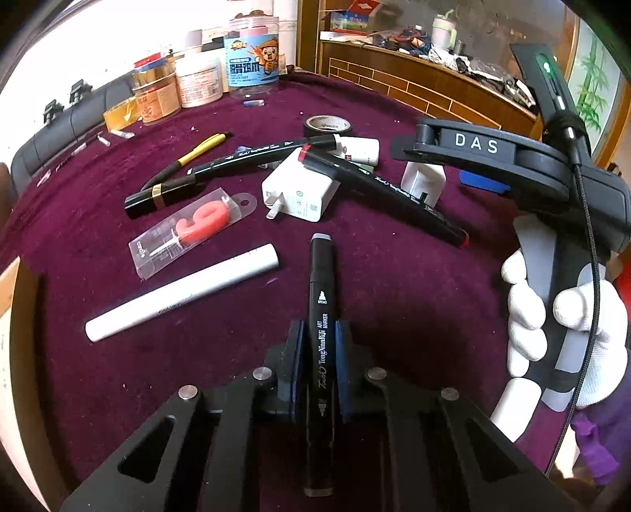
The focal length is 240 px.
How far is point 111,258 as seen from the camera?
14.2cm

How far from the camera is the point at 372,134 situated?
26.5 cm

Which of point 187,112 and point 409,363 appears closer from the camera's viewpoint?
point 409,363

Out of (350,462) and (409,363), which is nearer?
(350,462)

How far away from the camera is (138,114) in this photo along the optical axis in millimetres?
314

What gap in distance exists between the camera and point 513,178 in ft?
0.252

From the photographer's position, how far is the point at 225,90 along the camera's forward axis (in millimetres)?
344

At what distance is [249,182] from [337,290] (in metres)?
0.123

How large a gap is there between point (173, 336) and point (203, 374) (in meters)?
0.029

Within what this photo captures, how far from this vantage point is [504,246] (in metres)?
0.174

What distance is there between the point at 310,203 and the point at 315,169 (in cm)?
2.5

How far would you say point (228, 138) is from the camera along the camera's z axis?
0.799 ft

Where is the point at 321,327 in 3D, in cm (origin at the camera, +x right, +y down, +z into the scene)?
(0.2, 2.9, 11.2)

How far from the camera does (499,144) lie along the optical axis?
74 mm

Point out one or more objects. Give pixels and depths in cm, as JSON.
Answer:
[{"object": "purple cloth", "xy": [394, 295], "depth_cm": 14.1}, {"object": "grey-capped marker", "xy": [322, 315], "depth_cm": 11.6}]

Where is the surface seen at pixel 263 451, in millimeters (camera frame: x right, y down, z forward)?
(-25, 88, 88)

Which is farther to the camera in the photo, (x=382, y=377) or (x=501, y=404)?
(x=501, y=404)

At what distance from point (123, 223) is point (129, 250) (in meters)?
0.041
